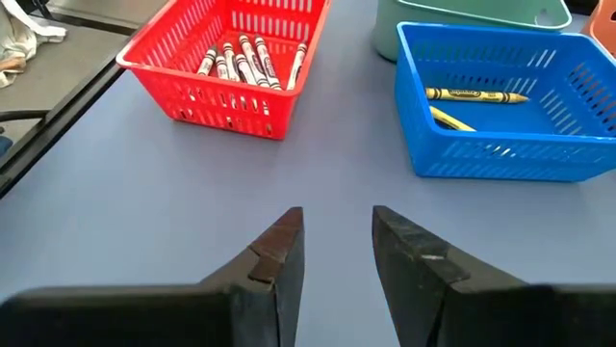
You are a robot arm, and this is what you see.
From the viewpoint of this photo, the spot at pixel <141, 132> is 228 millimeters away.
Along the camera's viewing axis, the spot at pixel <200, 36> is 262 millimeters out.
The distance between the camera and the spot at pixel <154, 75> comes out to 185 millimeters.
